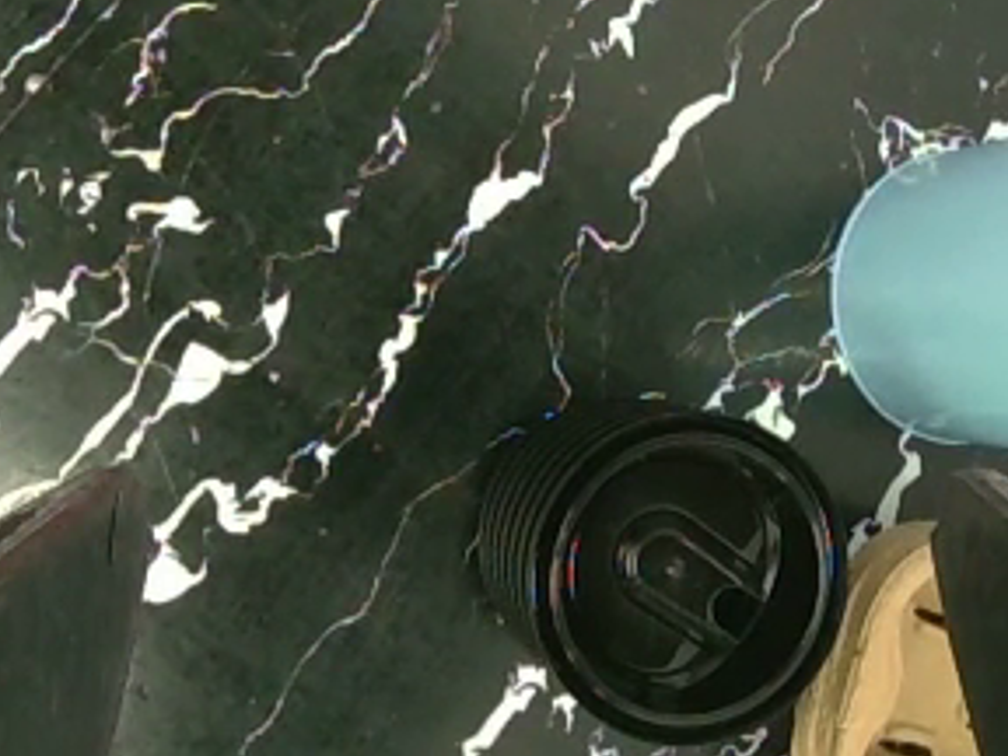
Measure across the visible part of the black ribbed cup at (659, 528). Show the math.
True span ≈ 8.9 cm
Edge pixels: (659, 407), (659, 740)
Span in pixels = 740 - 407 = 333 px
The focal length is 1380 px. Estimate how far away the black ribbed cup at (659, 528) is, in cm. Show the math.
Distance from the camera = focal length × true span / span in pixels = 1380 × 8.9 / 333 = 36.9 cm
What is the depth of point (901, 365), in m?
0.46
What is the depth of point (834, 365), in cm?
48.2
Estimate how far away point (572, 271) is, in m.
0.45
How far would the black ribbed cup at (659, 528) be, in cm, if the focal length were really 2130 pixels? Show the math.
Distance from the camera = focal length × true span / span in pixels = 2130 × 8.9 / 333 = 56.9 cm
